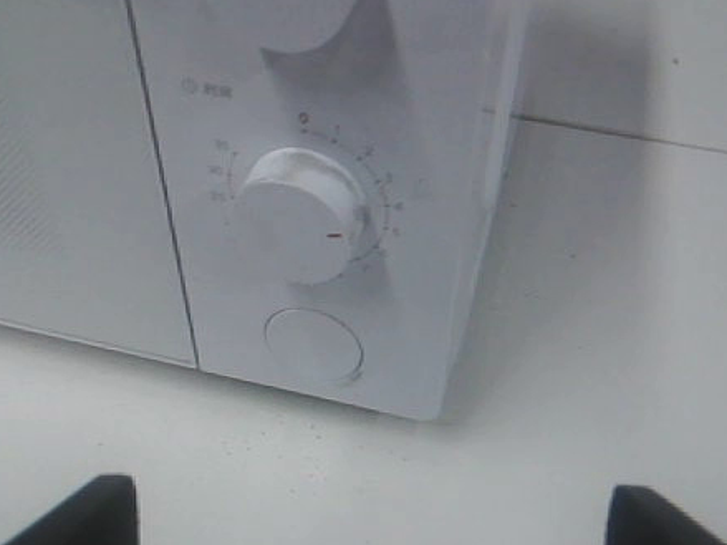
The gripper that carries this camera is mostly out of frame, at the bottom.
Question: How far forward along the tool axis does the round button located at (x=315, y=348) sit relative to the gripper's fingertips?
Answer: 16.0 centimeters

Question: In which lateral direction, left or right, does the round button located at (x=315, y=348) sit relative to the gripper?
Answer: left

